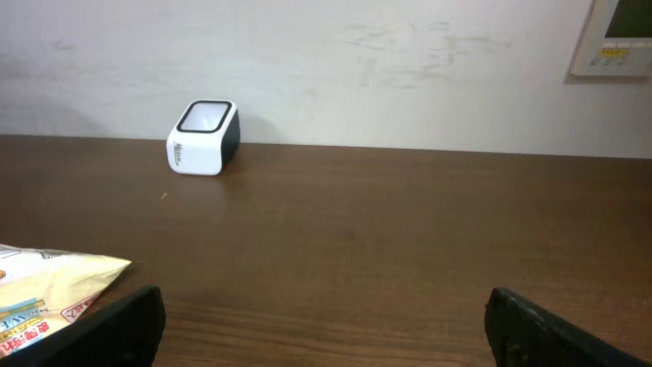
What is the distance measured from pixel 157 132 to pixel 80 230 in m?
0.31

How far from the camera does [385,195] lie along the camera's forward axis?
47.5 centimetres

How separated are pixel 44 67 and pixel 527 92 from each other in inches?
34.60

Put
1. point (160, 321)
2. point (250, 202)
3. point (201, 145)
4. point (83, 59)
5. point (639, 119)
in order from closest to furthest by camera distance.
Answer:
1. point (160, 321)
2. point (250, 202)
3. point (201, 145)
4. point (639, 119)
5. point (83, 59)

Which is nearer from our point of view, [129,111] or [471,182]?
[471,182]

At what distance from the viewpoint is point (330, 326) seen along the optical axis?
0.28 metres

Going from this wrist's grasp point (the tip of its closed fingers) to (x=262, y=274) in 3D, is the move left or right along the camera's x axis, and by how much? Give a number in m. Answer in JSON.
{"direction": "left", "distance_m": 0.062}

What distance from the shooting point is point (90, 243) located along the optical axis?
1.257 ft

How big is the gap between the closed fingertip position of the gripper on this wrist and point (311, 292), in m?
0.23

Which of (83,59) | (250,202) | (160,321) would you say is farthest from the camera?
(83,59)

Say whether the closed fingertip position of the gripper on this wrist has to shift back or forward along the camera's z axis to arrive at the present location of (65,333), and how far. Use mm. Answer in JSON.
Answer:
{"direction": "back", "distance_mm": 30}

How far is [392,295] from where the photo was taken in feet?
1.03

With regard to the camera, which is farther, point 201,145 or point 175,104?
point 175,104

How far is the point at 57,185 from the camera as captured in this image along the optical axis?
503mm

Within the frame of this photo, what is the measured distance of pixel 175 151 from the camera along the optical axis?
1.687 feet

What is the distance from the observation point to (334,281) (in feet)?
1.07

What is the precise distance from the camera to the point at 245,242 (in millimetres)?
383

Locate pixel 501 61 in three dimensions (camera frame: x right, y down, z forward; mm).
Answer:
(289, -195, 530)

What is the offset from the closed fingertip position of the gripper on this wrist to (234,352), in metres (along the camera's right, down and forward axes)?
(-0.070, 0.101, 0.167)

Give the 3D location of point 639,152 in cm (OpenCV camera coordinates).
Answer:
(55.7, -5.3, 57.7)

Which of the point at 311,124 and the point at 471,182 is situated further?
the point at 311,124

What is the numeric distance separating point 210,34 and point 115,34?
0.575 feet

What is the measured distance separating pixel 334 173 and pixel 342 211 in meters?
0.11

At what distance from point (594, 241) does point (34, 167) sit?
2.731 feet

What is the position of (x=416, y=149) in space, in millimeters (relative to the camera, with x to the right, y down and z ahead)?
(173, -61, 615)

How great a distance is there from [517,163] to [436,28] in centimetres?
26.5

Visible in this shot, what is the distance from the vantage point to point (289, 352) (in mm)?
262
